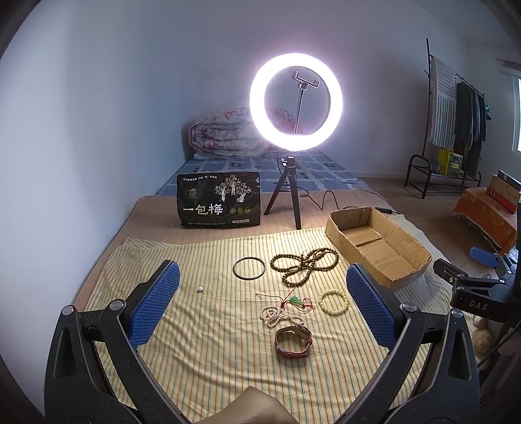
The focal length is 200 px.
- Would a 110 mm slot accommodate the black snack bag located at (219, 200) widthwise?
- nope
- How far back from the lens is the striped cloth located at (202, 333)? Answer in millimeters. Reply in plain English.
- It's roughly 281 mm from the lens.
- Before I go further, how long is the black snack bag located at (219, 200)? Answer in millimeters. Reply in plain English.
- About 239 mm, I think.
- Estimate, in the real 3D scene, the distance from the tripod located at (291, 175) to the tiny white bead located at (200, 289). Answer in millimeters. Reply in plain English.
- The distance is about 373 mm.
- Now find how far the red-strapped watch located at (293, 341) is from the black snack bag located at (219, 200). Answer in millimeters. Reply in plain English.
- About 400 mm, straight-line.
